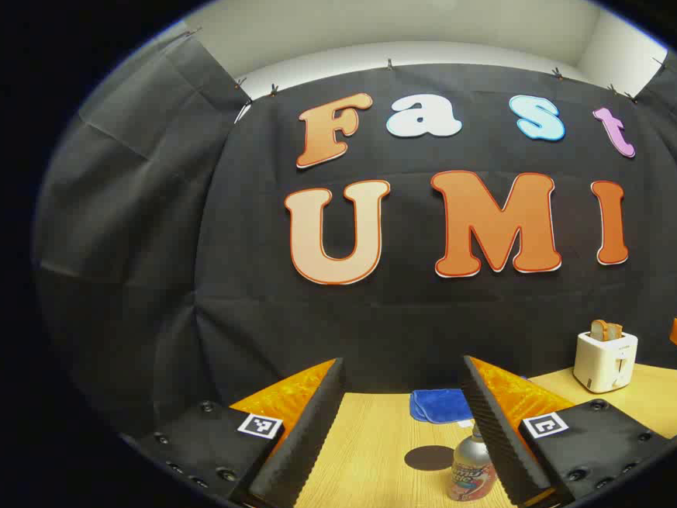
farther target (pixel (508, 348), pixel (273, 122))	pixel (273, 122)
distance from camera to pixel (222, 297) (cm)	69.9
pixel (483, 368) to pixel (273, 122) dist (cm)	110.5
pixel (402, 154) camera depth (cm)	65.6
